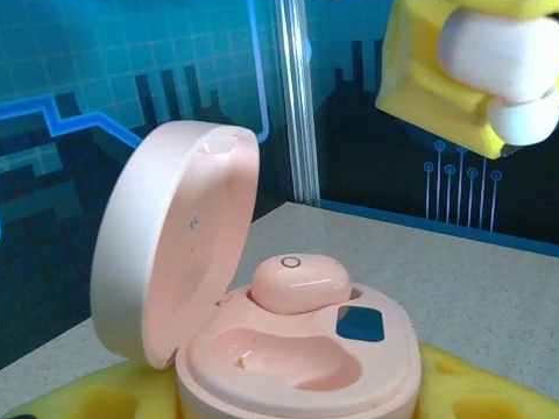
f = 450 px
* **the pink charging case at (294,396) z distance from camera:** 6 cm
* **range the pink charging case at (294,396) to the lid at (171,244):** 3 cm
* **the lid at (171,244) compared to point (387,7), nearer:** the lid at (171,244)
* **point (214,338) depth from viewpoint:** 7 cm
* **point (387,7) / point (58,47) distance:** 48 cm
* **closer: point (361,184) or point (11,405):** point (11,405)
